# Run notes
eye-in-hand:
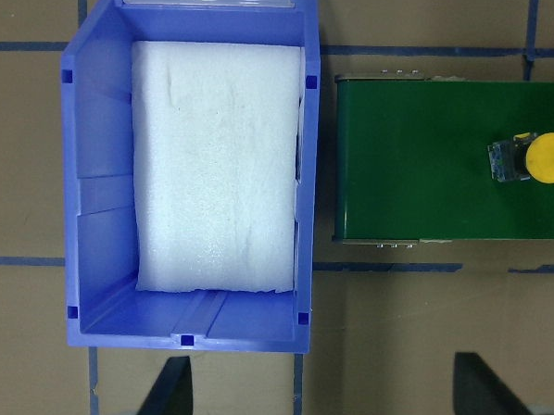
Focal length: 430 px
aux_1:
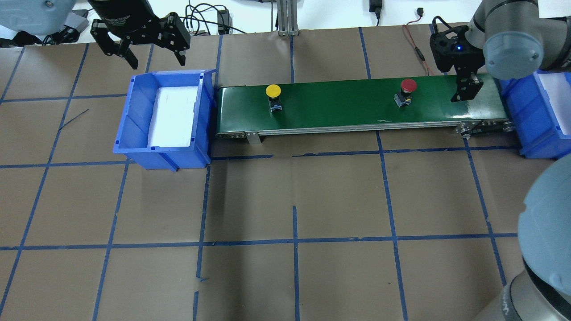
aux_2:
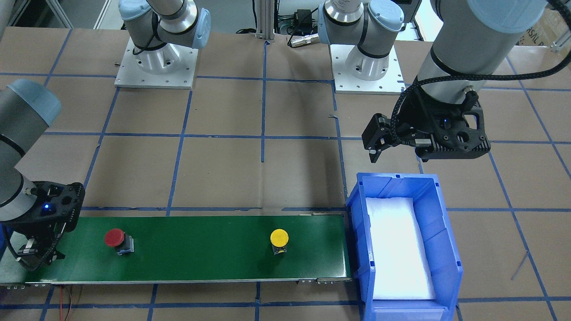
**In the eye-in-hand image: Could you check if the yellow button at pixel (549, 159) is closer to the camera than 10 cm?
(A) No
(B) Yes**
(A)

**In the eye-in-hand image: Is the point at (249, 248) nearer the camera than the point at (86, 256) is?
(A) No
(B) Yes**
(A)

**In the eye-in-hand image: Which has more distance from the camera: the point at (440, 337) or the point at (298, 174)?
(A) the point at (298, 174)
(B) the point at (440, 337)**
(B)

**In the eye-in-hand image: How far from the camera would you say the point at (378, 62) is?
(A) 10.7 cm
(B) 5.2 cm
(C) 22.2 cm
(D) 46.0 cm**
(D)

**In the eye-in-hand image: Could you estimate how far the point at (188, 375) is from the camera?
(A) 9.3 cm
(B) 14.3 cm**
(B)

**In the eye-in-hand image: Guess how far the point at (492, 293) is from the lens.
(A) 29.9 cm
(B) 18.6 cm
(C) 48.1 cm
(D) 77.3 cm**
(C)

